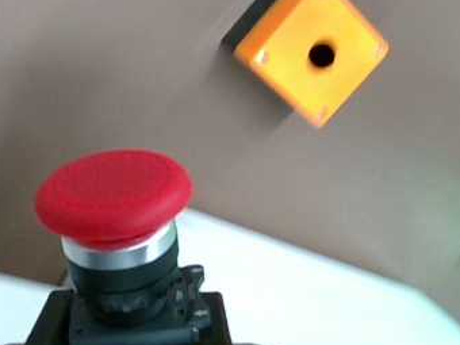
- Which of the red cap at x=107, y=199 or the orange box at x=303, y=37 would be the wrong answer to 'which is smaller in real life?'
= the orange box
- To describe the orange box at x=303, y=37 compared to the red cap at x=107, y=199 in real life, which word is inaccurate, smaller or bigger?
= smaller
